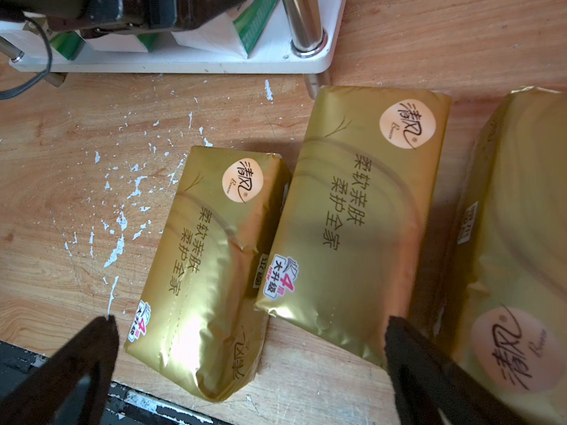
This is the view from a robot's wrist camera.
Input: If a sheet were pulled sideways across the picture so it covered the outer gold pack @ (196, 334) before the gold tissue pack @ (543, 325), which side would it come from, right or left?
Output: left
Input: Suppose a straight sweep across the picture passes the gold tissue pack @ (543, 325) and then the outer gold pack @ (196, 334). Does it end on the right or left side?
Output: left
